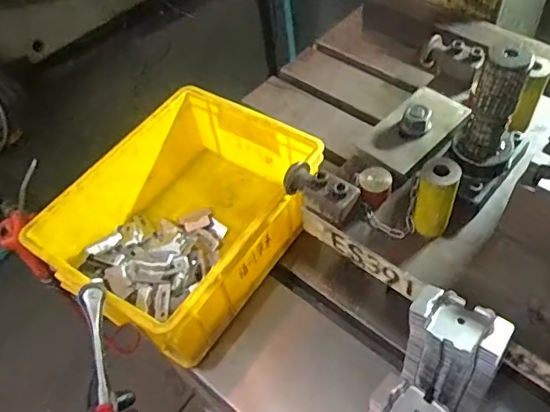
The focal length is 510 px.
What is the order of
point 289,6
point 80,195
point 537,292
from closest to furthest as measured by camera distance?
point 537,292 → point 80,195 → point 289,6

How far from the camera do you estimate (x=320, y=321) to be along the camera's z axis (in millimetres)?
677

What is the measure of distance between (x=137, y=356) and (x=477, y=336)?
1.356 meters

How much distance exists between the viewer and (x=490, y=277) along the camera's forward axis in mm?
549

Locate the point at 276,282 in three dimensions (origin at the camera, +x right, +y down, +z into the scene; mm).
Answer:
(3, 111, 732)

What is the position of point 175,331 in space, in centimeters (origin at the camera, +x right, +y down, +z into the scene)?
(-11.1, 14.1, 57.4)

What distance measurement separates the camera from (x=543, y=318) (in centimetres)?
51.0

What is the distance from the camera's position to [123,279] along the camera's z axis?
2.241ft

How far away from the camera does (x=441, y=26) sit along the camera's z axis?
0.946 metres

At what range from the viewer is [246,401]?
63.7 cm

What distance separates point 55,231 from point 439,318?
50.8 centimetres

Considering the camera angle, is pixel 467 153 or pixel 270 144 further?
pixel 270 144

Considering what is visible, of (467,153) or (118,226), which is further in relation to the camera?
(118,226)

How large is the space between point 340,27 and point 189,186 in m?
0.497

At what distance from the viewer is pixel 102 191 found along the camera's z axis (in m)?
0.744

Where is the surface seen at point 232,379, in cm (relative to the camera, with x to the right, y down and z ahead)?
(-5.5, 22.5, 65.3)

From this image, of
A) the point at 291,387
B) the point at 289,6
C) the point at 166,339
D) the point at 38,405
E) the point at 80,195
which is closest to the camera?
the point at 166,339

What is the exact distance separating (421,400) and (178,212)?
482mm

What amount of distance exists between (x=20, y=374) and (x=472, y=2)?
5.998 ft

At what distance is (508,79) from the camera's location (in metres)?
0.512

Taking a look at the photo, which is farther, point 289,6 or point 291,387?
point 289,6

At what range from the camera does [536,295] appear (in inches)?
20.54

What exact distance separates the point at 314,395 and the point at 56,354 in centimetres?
157.6
